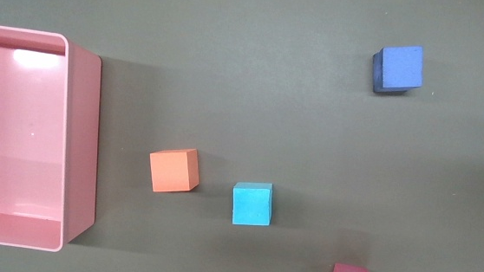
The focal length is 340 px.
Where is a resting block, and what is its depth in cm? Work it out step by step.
Pixel: (397, 64)
Edges: (374, 69), (421, 69)
Apparent size = 421 - 374 = 47 px
True size: about 7.2 cm
Depth = focal length * true size / apparent size = 340 * 7.2 / 47 = 52.1 cm
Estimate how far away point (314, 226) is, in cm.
60.4
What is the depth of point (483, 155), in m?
0.57
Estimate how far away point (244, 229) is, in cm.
60.8
